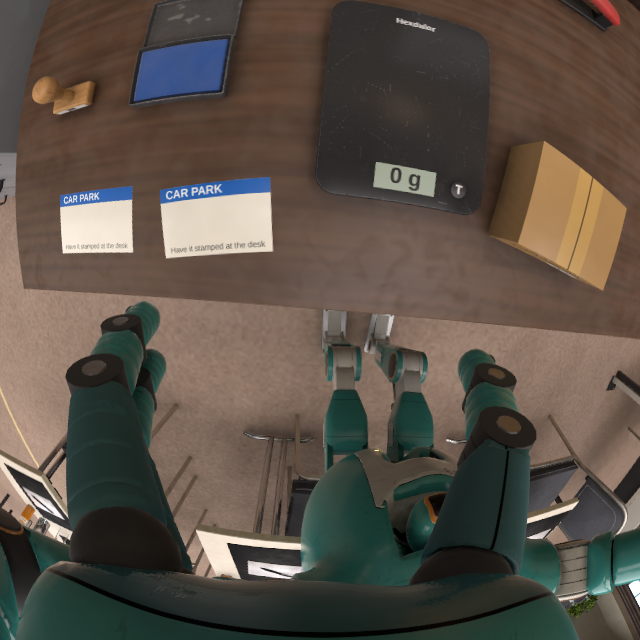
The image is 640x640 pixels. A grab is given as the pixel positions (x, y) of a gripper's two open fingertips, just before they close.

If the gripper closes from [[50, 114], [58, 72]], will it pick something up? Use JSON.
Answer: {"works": true}

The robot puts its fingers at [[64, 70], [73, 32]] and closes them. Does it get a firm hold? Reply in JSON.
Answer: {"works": false, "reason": "misses"}

